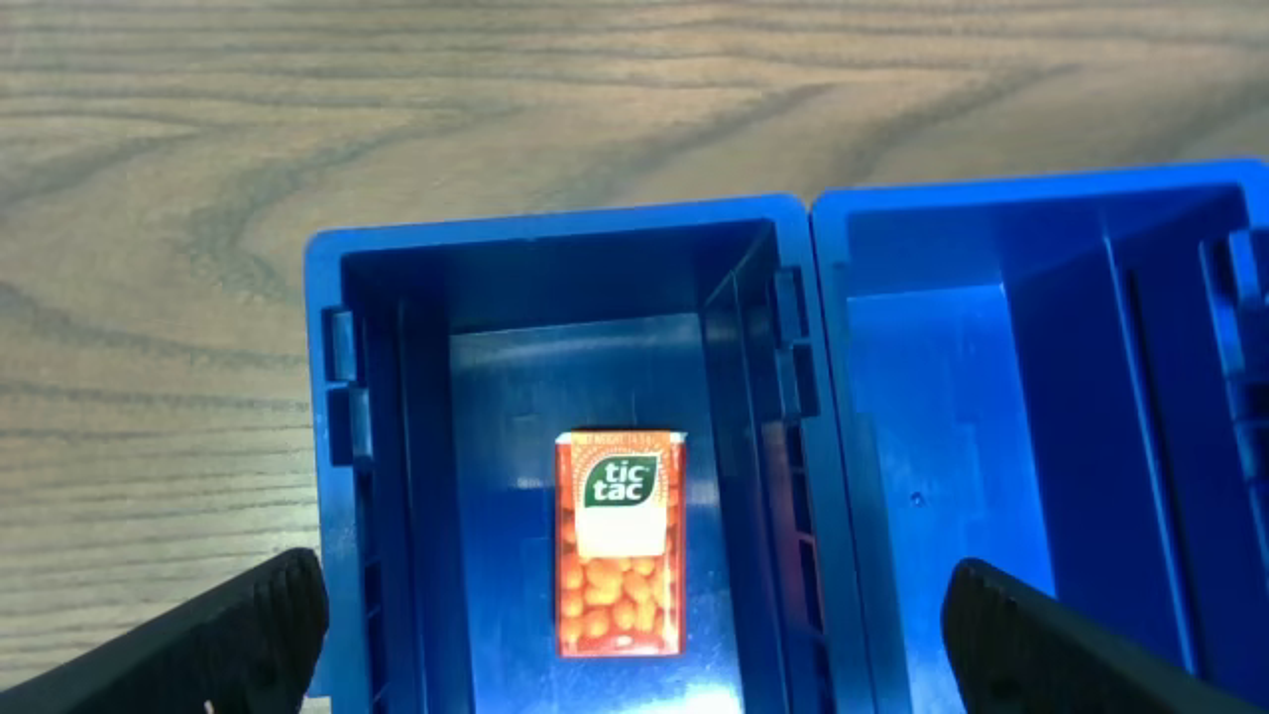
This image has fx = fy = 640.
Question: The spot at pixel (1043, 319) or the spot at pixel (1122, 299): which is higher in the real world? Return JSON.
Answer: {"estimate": "spot at pixel (1122, 299)"}

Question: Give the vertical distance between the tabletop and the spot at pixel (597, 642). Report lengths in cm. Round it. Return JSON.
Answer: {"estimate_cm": 5}

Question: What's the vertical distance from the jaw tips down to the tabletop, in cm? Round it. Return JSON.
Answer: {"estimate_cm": 11}

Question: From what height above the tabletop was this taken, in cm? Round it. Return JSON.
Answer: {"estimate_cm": 21}

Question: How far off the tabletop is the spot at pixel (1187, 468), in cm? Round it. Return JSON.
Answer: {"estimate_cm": 6}

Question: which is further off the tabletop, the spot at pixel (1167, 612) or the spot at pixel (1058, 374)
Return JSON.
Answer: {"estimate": "spot at pixel (1167, 612)"}

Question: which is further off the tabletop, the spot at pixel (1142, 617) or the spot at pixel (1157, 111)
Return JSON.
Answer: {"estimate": "spot at pixel (1142, 617)"}

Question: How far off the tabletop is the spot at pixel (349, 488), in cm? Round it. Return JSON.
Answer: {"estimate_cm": 8}

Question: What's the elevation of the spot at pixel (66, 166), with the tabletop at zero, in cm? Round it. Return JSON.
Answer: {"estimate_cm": 0}

